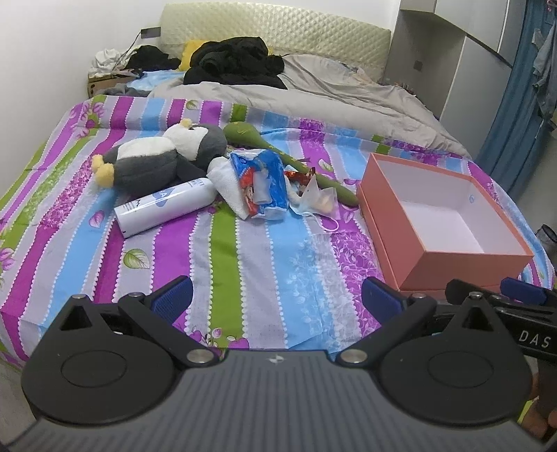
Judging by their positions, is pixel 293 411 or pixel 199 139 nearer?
pixel 293 411

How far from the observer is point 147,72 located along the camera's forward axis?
1369 millimetres

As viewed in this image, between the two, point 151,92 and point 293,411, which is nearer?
point 293,411

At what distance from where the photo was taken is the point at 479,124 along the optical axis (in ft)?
5.711

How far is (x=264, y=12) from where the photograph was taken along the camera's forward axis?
1498 millimetres

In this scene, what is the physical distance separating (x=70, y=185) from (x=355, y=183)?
742mm

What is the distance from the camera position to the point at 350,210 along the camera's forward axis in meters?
0.571

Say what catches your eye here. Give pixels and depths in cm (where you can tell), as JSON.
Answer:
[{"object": "face mask", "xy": [313, 205], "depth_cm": 52.8}, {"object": "quilted headboard", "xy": [278, 31], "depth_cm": 160.4}, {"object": "wardrobe", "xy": [452, 52], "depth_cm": 139.4}, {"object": "striped bedsheet", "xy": [264, 264], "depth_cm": 42.5}, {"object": "grey duvet", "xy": [313, 90]}, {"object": "empty orange box", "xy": [463, 262], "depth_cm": 33.5}]

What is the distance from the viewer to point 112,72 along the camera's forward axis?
1303mm

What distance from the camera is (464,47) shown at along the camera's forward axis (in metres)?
1.259

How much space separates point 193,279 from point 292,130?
55.1 centimetres

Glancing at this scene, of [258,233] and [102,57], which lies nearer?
[258,233]

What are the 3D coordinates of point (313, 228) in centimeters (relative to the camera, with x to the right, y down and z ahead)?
(7.0, 1.9, 50.8)

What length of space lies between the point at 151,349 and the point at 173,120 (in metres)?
0.816

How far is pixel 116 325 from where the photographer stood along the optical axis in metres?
0.076

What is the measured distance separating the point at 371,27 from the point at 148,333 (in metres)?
2.314

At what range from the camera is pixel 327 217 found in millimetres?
547

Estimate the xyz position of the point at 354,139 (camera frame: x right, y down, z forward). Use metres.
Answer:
(0.240, -0.251, 0.774)
